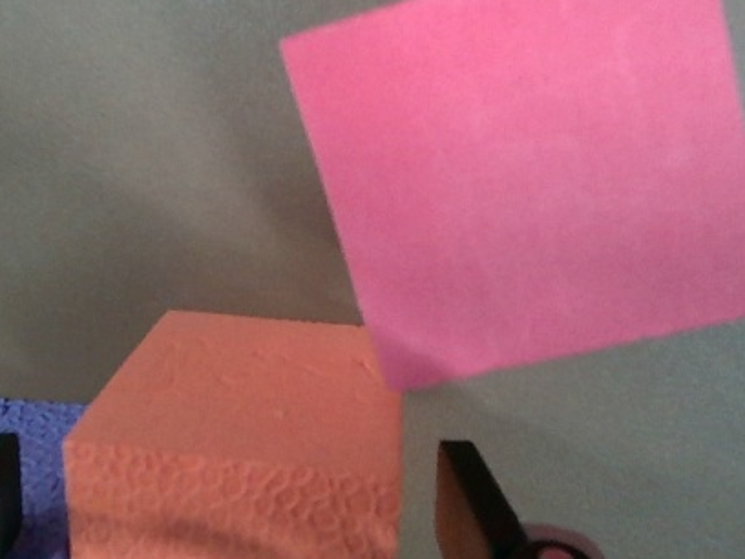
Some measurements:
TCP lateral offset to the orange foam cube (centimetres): right 0.3
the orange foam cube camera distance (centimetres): 12.1
